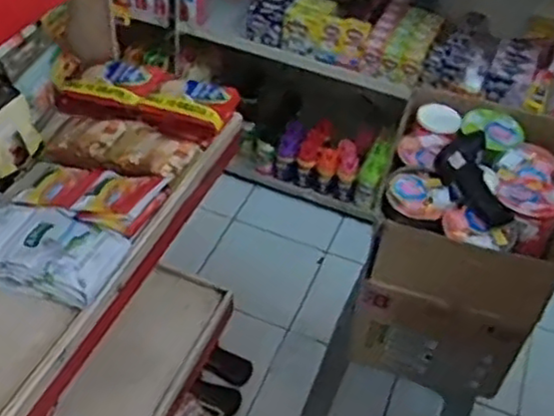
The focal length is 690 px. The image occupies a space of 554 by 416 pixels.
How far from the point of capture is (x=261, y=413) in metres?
1.665

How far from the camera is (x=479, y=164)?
106.7 centimetres

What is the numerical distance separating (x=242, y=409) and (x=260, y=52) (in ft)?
3.036

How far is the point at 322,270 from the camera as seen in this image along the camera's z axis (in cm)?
197.4

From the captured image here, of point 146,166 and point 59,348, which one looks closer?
point 59,348

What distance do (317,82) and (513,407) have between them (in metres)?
1.024

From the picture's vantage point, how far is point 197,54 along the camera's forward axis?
2051 mm

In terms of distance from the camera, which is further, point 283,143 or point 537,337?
point 283,143

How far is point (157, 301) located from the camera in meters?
1.198

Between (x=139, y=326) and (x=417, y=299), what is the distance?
1.524ft

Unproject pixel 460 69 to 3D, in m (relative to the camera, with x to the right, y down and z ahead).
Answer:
(0.441, -0.333, 1.657)

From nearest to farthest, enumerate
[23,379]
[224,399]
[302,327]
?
[23,379] → [224,399] → [302,327]

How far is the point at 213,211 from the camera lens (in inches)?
81.72

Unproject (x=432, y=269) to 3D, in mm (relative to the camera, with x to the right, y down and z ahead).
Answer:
(231, 92, 1028)

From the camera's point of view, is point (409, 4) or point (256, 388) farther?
point (409, 4)

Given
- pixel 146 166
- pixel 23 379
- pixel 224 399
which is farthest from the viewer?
pixel 224 399

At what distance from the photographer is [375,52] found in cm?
172.1

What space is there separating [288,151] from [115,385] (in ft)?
3.543

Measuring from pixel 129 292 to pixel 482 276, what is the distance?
53.2cm

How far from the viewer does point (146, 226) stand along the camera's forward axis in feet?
2.579

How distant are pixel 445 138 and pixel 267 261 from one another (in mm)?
970

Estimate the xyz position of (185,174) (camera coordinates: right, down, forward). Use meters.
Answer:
(-0.114, -0.042, 0.860)

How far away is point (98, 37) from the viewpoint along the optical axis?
0.959 m
